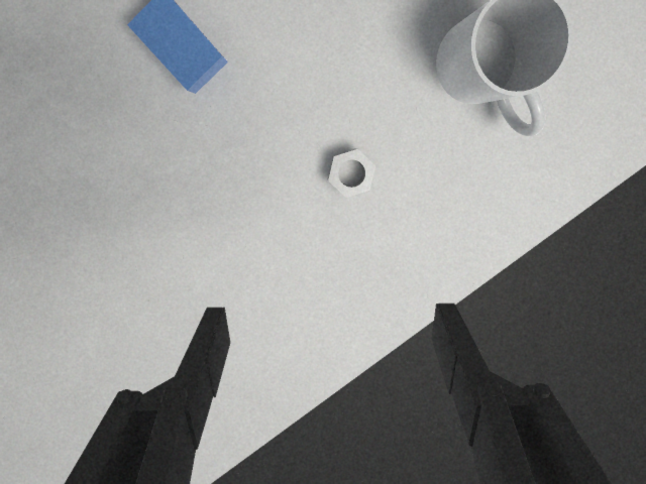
checking depth order, point 573,338 or the nut seen at 360,183 nearer the camera? The nut seen at 360,183
Is point 402,283 nearer to the point the photo was taken from than the block seen at 178,43? (Y/N) N
Measure how much further back point 537,277 is relative to point 410,210. A rough figure will do. Roughly 91 centimeters
